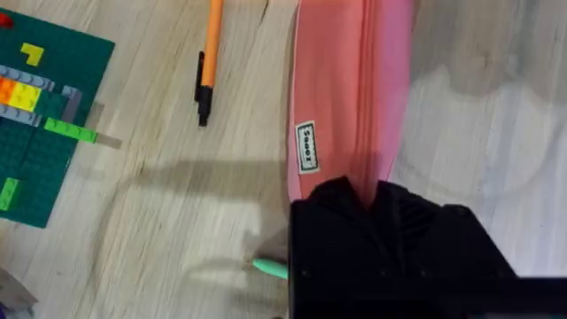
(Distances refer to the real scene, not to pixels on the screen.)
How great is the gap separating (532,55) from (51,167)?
17.33 inches

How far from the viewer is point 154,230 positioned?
0.260m

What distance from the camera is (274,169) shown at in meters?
0.274

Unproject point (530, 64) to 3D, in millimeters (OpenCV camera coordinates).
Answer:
(238, -94, 308)

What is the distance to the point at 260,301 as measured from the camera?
0.855 ft

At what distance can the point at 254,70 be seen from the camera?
0.283 m

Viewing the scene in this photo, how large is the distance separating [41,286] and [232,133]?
0.621 feet

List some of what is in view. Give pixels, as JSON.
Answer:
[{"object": "bag", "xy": [345, 89]}]

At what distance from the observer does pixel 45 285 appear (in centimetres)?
24.9

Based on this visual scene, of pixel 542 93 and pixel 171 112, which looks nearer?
pixel 171 112

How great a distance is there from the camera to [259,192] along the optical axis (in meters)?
0.271

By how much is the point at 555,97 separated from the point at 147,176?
1.246 ft

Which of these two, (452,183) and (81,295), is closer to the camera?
(81,295)

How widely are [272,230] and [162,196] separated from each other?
0.094 m

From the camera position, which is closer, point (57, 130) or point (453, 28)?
point (57, 130)

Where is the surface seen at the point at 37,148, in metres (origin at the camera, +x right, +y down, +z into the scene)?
(-0.194, -0.011, 0.256)

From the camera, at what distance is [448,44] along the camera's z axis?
0.993ft

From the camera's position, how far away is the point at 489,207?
287 millimetres
